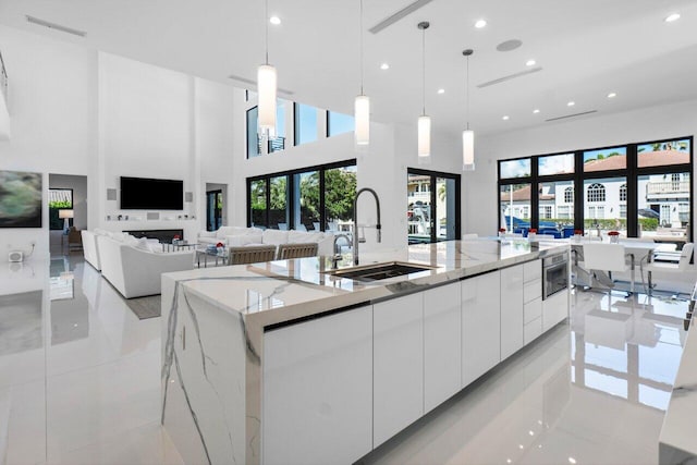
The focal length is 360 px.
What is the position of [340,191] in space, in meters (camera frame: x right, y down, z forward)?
(-0.21, -1.05, 9.19)

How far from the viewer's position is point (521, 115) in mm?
7043

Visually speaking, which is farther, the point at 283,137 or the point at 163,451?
the point at 283,137

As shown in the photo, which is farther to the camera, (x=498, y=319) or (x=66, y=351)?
(x=66, y=351)

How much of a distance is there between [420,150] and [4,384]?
3.89 meters

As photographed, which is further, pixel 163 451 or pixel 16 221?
pixel 16 221

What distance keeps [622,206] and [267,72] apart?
7.36m

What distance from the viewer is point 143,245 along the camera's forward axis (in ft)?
17.2

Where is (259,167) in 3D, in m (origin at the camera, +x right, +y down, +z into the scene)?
(-2.86, -2.11, 11.73)

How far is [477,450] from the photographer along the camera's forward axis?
1.76 m

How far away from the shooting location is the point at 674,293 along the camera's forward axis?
208 inches

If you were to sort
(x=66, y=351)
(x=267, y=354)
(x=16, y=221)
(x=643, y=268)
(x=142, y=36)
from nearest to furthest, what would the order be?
1. (x=267, y=354)
2. (x=66, y=351)
3. (x=142, y=36)
4. (x=643, y=268)
5. (x=16, y=221)

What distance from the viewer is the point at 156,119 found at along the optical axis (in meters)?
10.9

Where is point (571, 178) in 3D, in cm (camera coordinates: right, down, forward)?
(467, -114, 762)

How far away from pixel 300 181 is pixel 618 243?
24.9 feet

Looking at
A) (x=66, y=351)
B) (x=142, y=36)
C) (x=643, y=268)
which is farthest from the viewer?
(x=643, y=268)

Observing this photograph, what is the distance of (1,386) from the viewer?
235 cm

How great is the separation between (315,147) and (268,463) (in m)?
8.90

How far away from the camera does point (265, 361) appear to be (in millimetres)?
1221

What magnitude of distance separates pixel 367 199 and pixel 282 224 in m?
3.83

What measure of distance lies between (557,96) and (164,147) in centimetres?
1033

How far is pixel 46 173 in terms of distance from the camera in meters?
9.13

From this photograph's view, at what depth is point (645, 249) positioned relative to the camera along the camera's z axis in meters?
4.78
